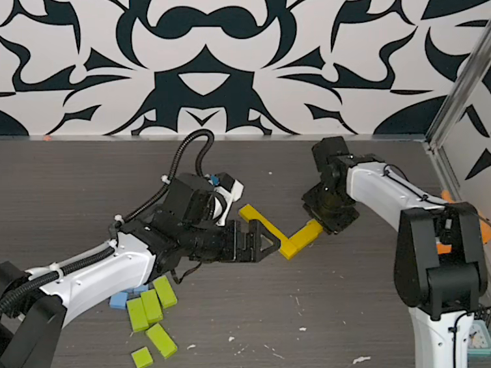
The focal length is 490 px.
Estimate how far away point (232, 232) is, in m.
0.766
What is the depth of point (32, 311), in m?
0.477
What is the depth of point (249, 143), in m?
1.235
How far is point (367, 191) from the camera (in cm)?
75.1
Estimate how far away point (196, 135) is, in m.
0.696
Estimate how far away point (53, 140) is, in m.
1.260
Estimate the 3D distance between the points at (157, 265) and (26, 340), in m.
0.223
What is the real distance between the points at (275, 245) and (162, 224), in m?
0.207
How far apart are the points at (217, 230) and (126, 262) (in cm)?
21.8
